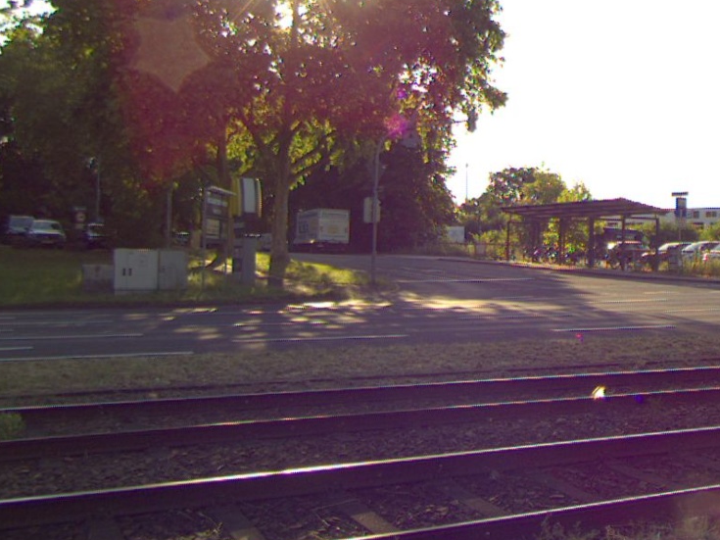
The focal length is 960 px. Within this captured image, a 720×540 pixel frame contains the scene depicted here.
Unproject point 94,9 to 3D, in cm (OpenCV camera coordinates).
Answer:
(-948, -914, 3676)

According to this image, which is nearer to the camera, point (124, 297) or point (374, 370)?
point (374, 370)

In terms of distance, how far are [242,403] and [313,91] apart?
3439 centimetres

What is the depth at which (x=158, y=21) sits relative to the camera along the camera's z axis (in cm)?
3067

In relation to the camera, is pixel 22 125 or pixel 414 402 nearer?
pixel 414 402

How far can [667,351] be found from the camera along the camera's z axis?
40.7 ft

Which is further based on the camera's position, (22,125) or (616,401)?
(22,125)

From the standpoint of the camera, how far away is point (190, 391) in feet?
30.9

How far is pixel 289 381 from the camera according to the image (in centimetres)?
1033

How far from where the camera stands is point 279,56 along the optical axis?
128ft

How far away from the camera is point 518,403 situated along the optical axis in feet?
29.3

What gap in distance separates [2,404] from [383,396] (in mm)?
3493

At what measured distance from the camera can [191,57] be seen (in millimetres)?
31066

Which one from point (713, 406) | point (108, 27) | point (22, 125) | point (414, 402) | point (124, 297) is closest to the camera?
point (713, 406)

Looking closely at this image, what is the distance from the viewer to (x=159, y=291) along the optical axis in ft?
88.3

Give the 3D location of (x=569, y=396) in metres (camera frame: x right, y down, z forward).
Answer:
(2.02, 1.17, 9.11)

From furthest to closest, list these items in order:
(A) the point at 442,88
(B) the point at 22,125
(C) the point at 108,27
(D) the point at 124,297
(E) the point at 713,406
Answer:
1. (B) the point at 22,125
2. (A) the point at 442,88
3. (C) the point at 108,27
4. (D) the point at 124,297
5. (E) the point at 713,406

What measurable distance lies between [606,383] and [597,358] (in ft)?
4.56

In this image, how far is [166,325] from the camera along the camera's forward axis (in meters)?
17.8

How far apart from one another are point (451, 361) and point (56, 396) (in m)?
4.24

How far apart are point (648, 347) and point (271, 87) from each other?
92.3ft

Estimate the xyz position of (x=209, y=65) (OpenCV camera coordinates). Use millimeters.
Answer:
(-4606, -6194, 31219)

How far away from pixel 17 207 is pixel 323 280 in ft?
127
